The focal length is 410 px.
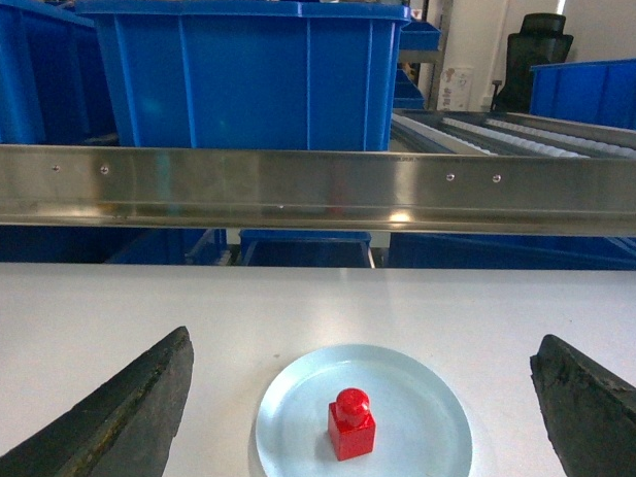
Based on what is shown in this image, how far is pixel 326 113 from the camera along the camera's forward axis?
47.1cm

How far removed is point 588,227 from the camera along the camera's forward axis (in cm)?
53.2

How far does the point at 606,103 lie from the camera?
3.239 ft

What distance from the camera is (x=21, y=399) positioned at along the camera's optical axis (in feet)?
1.281

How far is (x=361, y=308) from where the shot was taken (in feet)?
1.685

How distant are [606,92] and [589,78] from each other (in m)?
0.061

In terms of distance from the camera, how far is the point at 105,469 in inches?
2.63

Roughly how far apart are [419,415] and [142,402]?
346mm

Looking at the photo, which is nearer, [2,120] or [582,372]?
[582,372]

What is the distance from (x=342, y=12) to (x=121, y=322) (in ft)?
1.391

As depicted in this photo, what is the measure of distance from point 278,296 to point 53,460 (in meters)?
0.476

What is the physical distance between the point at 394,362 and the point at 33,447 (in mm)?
386

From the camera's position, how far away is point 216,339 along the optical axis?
1.519 feet

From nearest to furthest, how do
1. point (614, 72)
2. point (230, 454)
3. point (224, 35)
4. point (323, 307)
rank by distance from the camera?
point (230, 454) < point (224, 35) < point (323, 307) < point (614, 72)

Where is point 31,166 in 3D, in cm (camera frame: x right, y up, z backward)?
(-33.5, 8.4, -48.8)

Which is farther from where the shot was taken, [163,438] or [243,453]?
[243,453]

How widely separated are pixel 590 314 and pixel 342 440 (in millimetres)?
390

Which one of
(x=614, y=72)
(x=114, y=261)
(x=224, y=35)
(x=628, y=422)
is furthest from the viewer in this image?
(x=614, y=72)

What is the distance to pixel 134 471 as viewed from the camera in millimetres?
75

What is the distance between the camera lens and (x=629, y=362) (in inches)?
17.45

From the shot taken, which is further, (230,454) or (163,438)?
(230,454)

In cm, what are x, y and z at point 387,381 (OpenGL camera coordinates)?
(6.9, -14.3, -40.5)

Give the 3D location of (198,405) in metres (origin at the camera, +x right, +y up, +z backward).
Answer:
(-0.112, -0.156, -0.382)
